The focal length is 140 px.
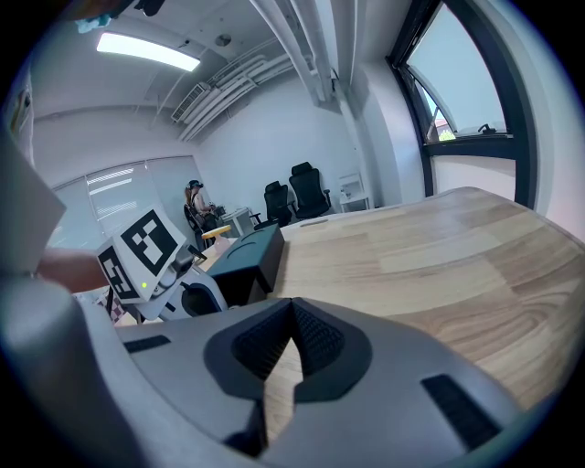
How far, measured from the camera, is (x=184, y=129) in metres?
2.228

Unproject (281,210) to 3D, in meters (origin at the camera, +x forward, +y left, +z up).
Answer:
(2.236, 0.184, 0.341)

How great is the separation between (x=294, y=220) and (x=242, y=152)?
1.710 m

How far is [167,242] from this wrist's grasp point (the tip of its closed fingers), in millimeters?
146

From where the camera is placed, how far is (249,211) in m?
2.887

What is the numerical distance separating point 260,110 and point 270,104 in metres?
0.198

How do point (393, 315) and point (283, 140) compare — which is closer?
point (393, 315)

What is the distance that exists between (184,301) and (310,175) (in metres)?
2.321

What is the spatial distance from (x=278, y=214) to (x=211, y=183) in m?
1.895

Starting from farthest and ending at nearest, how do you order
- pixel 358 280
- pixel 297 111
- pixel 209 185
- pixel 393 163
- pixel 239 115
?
pixel 209 185 > pixel 239 115 > pixel 297 111 > pixel 393 163 > pixel 358 280

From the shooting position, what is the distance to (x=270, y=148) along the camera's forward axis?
227.1 centimetres

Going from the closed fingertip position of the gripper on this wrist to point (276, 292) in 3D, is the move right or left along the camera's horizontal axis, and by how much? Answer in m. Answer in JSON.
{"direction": "left", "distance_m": 0.026}

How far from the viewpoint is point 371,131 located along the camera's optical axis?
4.442 feet

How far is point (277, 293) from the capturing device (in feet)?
0.821

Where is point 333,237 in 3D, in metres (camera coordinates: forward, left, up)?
(0.387, -0.114, -0.016)

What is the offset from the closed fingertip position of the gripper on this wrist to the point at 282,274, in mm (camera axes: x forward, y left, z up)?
(198, 16, -45)

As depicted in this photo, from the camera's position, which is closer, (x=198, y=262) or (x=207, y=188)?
(x=198, y=262)

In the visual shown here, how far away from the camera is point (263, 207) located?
109.09 inches

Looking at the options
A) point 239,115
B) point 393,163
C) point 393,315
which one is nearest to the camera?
point 393,315

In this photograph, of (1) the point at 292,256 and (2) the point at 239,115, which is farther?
(2) the point at 239,115

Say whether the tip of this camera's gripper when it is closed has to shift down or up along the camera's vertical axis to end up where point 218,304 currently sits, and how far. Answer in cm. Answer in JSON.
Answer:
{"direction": "down", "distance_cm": 5.8}

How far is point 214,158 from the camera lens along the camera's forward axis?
102.81 inches

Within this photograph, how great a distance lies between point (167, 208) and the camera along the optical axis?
2030 mm

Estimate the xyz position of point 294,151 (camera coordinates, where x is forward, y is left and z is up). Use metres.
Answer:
(2.191, -0.027, 1.385)

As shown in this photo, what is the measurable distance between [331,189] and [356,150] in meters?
0.810

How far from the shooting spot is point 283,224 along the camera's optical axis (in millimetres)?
2226

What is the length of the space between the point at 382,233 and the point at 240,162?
2892 mm
